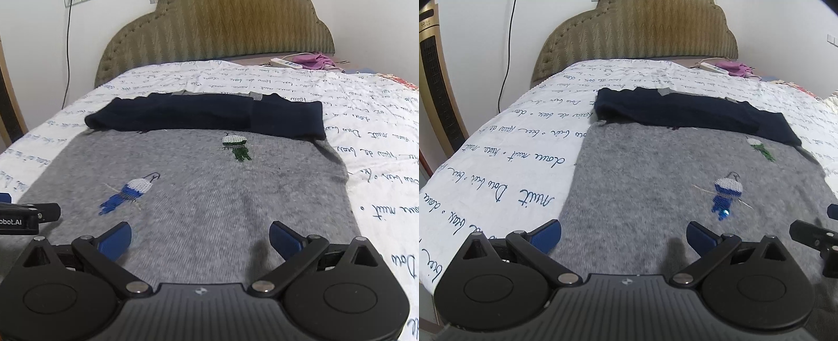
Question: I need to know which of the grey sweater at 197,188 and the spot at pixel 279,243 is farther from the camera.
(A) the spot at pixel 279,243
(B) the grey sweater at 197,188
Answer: (B)

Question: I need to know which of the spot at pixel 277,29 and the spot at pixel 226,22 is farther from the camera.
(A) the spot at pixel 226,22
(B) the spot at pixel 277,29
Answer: (B)

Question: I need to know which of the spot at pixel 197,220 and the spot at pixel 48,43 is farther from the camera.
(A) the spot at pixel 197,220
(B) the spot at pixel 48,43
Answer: (B)

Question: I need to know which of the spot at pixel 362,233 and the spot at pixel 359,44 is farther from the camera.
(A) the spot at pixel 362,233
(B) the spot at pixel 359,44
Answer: (B)

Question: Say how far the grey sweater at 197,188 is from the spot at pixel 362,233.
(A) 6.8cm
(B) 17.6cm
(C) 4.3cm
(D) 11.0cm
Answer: (B)

